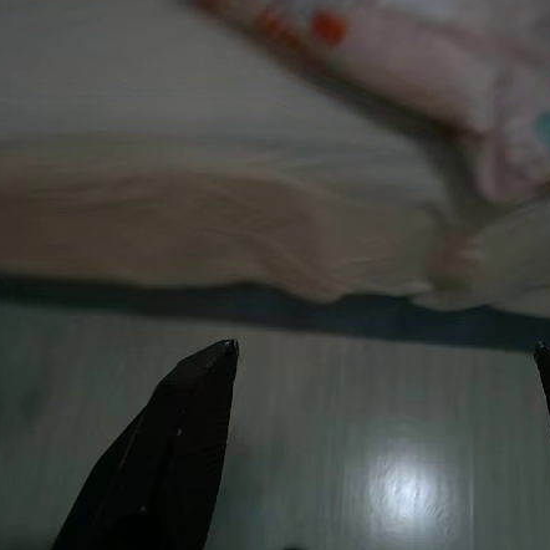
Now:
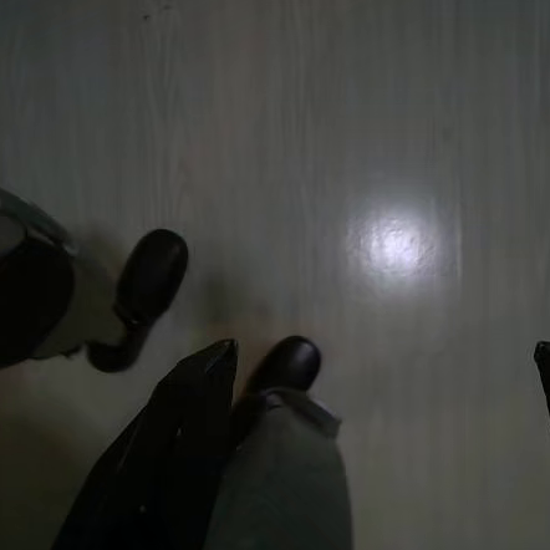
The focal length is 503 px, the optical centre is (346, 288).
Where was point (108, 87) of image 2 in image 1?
hidden
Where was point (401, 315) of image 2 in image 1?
out of view
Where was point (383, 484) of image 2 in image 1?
out of view
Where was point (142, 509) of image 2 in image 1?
on the gripper
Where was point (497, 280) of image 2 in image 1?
out of view
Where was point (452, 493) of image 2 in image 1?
out of view
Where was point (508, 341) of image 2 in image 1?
out of view
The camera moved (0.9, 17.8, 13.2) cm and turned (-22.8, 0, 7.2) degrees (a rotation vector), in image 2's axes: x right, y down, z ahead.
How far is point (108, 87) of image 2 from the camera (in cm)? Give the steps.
Same point in image 1: hidden, so can't triangulate
Estimated depth ≈ 60.3 cm
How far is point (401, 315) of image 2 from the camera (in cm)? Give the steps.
Same point in image 1: out of view, so can't triangulate
Estimated depth ≈ 62.4 cm
